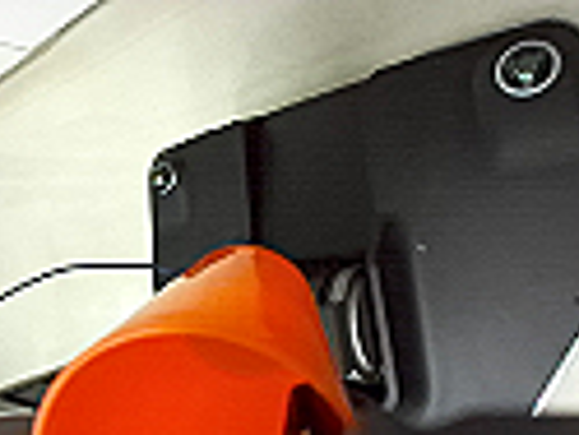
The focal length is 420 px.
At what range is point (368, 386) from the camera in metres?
0.466

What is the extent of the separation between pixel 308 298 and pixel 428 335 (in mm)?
332

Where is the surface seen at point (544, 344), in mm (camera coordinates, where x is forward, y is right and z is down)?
(417, 242, 122)

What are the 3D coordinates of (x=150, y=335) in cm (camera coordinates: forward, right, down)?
(12.5, -4.3, 3.6)

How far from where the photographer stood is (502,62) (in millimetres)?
440

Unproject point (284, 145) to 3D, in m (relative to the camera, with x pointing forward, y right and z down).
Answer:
(0.649, -0.008, -0.111)

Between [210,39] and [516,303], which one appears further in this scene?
[210,39]

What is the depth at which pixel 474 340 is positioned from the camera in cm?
44.5

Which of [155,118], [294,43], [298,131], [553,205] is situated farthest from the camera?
[155,118]

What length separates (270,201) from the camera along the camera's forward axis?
0.650m

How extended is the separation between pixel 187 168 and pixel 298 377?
0.635 metres

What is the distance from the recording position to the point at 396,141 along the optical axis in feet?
1.637

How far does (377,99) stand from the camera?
513 millimetres

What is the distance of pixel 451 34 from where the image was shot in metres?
0.729

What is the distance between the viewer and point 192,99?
3.399 feet

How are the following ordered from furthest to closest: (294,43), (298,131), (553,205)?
1. (294,43)
2. (298,131)
3. (553,205)

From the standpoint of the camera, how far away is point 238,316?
0.128 meters

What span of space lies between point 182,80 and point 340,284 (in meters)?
0.798

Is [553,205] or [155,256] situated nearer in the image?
[553,205]

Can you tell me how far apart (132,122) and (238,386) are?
1.143 meters

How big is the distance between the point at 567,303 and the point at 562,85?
20.7 cm

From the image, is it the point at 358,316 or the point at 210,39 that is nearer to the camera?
the point at 358,316

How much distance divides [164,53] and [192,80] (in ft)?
0.427
